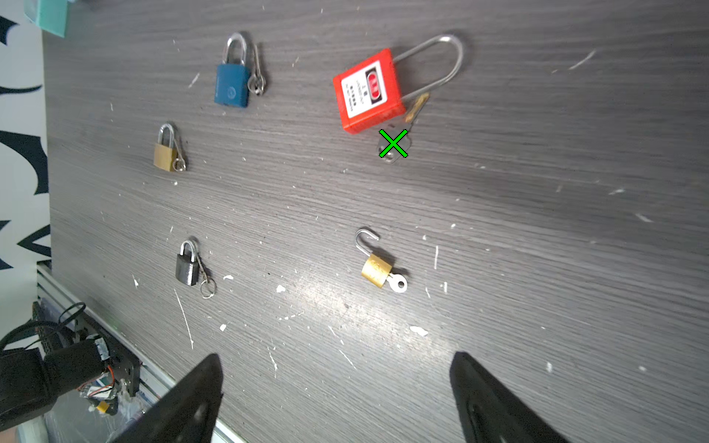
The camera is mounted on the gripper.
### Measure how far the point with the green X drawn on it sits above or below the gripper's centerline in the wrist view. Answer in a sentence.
Shift 2.1 in up to line up.

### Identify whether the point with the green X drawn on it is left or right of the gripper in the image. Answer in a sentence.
I'd say right.

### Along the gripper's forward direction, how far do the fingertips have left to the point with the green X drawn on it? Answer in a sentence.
The point with the green X drawn on it: 5.3 in.

